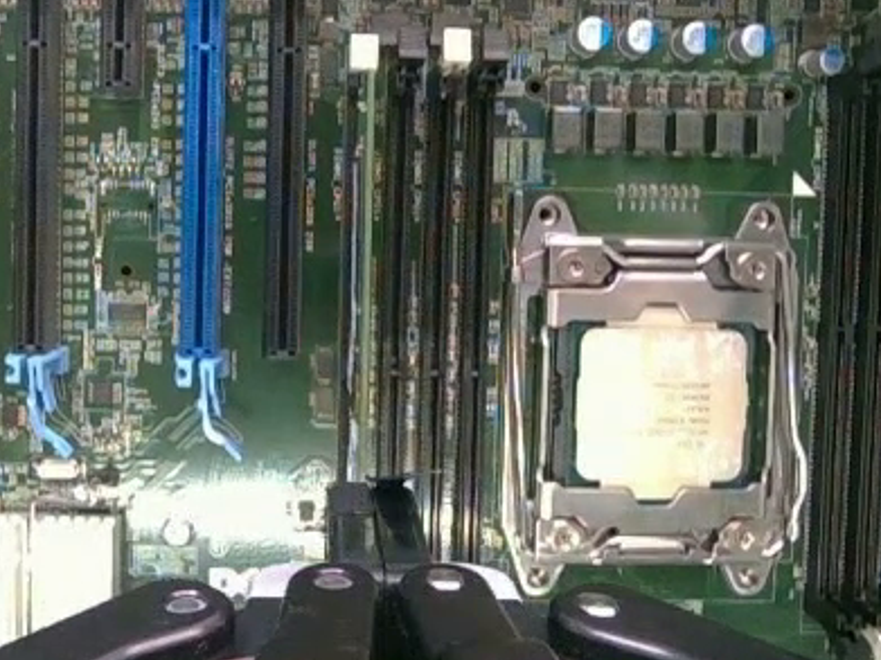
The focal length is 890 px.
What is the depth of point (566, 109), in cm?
22.0
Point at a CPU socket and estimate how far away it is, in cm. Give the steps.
Location: (652, 368)
Edge pixels: (654, 239), (654, 562)
Apparent size = 562 - 239 = 323 px
Real size ≈ 8.3 cm
Depth = focal length × real size / apparent size = 890 × 8.3 / 323 = 22.9 cm
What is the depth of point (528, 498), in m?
0.227
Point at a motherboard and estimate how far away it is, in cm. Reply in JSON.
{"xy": [215, 199], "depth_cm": 22.0}
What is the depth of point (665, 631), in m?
0.096
